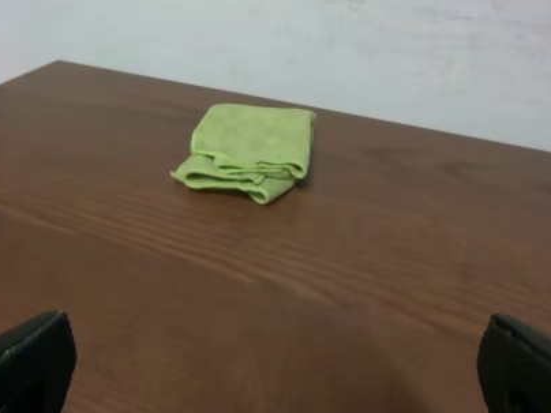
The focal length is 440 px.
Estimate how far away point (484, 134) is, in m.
0.603
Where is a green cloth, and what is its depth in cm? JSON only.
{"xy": [250, 139], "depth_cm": 45.0}
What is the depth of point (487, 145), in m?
0.571
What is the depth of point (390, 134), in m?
0.577
